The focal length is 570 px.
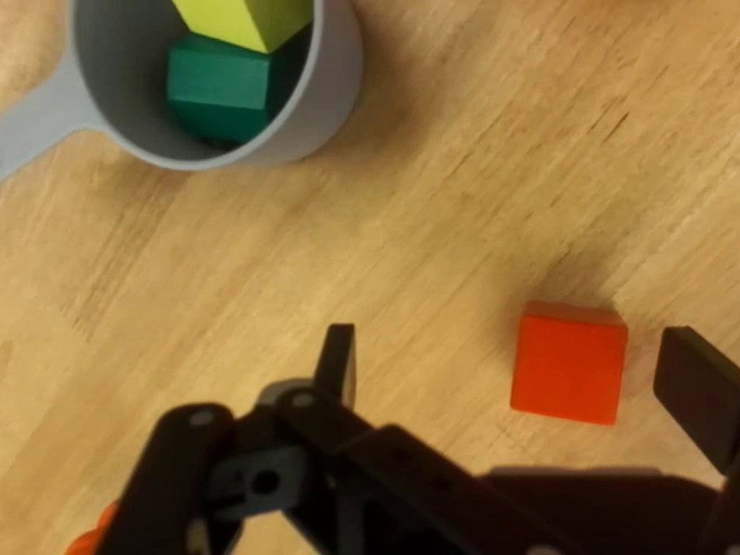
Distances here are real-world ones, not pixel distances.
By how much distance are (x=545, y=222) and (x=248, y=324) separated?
129mm

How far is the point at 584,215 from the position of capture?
0.642ft

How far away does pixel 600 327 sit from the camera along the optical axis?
6.74 inches

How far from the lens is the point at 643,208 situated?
0.19 metres

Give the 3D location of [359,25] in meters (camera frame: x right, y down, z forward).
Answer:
(-0.004, -0.092, 0.208)

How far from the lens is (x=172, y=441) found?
10.2 cm

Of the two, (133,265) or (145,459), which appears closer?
(145,459)

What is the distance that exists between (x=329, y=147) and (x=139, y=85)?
2.73 inches

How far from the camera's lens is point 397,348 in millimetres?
224

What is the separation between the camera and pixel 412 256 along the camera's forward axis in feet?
0.71

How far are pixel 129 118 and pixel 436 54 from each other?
0.11m

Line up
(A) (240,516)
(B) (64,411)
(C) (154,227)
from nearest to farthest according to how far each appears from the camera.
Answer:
(A) (240,516) < (C) (154,227) < (B) (64,411)

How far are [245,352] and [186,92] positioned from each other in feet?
0.35

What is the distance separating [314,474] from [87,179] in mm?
206

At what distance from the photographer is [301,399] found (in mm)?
115

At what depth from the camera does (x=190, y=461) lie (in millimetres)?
97

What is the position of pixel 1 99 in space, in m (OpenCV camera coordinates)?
(-0.169, -0.082, 0.271)

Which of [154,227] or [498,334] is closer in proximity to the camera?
[498,334]

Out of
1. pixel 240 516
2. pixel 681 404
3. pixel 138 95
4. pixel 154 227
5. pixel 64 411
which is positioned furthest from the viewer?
pixel 64 411

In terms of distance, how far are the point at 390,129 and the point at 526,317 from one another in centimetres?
8.9

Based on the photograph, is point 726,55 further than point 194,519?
Yes

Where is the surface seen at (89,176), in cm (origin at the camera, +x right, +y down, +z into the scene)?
(-12.5, -4.5, 26.0)

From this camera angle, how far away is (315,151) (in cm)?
22.5
